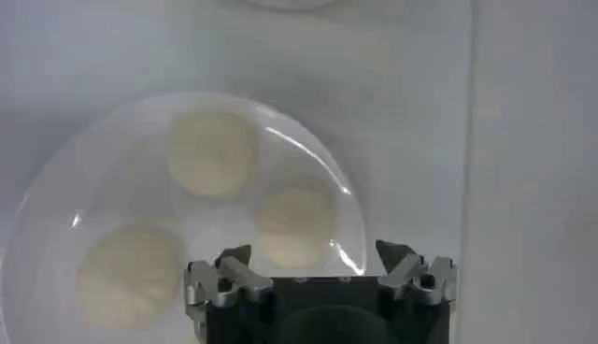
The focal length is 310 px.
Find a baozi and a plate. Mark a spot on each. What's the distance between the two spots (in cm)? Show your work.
Baozi: at (211, 152), depth ≈ 30.1 cm
Plate: at (55, 220), depth ≈ 25.9 cm
Difference across the image ≈ 13.8 cm
Depth difference = 30.1 - 25.9 = 4.2 cm
Total distance = √(difference across the image² + depth difference²) = √(13.8² + 4.2²) = 14.4 cm
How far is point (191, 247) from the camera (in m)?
0.296
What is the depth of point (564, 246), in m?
0.357
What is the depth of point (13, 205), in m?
0.264
